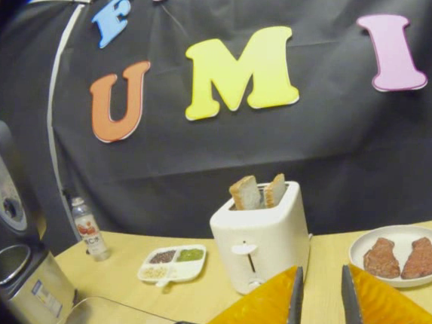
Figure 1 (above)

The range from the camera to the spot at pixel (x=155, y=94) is 79.3 cm.
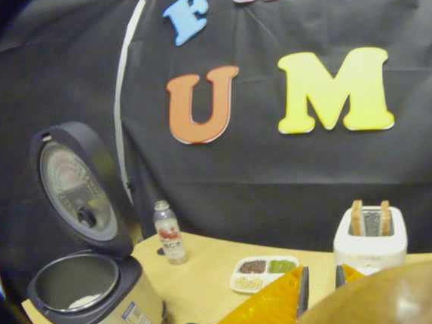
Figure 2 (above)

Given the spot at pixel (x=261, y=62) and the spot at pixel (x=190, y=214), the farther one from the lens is the spot at pixel (x=190, y=214).
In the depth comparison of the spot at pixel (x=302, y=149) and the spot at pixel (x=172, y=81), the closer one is the spot at pixel (x=302, y=149).
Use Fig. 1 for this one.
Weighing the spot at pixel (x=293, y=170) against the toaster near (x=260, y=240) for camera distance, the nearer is the toaster near (x=260, y=240).
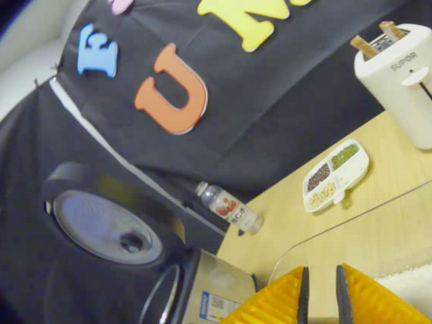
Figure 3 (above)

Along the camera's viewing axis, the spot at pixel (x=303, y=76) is 59.0 cm out.
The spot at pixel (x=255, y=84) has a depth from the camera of 67.8 cm.
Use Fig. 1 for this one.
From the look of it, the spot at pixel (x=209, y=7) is 73.8 cm from the camera.
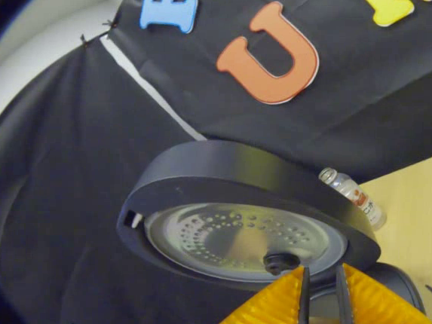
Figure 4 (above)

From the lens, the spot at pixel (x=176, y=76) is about 80.2 cm away.
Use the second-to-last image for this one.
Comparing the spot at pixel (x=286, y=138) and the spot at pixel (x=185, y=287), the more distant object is the spot at pixel (x=286, y=138).
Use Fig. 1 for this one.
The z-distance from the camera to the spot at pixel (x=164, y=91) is 78.5 cm.
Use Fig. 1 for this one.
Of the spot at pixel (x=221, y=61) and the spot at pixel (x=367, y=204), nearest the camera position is the spot at pixel (x=367, y=204).
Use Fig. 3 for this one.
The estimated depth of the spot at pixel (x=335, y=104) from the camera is 58.1 cm.
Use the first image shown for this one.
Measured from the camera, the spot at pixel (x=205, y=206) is 75.5 cm away.
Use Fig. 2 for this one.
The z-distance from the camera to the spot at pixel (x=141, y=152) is 93.4 cm.
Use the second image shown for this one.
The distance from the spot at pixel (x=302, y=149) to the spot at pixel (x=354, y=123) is 18.2 cm.
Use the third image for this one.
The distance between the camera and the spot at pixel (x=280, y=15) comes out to 54.0 cm.
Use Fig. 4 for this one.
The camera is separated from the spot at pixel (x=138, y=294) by 80.1 cm.
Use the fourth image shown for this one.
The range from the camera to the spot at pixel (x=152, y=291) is 82.4 cm.
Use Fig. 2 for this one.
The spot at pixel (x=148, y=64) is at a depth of 89.9 cm.
